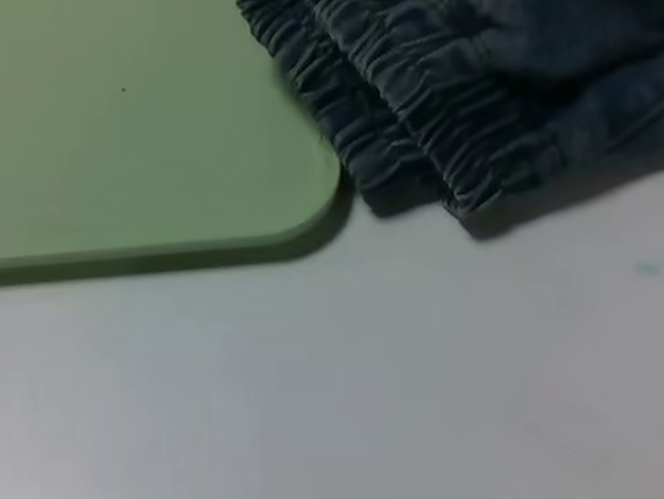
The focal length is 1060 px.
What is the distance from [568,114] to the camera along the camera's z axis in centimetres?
38.2

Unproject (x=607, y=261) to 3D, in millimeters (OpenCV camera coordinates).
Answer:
(101, 5, 401)

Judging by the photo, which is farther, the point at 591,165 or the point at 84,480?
the point at 591,165

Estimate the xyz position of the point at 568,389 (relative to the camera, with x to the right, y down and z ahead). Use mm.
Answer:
(81, 48, 373)

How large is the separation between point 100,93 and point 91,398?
13.1cm

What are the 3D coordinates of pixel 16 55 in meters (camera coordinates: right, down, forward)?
(-0.129, -0.080, 0.433)

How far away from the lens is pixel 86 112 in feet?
1.378

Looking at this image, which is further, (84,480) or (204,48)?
(204,48)

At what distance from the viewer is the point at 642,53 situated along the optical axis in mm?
399

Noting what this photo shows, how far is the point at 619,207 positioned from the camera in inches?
16.27

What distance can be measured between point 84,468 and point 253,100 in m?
0.162

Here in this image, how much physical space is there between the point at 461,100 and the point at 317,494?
0.455 feet

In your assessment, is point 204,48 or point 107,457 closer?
point 107,457

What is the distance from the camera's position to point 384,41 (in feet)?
1.180

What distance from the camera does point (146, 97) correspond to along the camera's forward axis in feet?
1.398

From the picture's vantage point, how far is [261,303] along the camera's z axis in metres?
0.384

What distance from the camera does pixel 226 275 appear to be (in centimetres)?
38.9

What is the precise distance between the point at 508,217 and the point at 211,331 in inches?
4.79

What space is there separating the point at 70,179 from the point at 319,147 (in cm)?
9.7

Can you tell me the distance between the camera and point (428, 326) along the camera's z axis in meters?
0.383
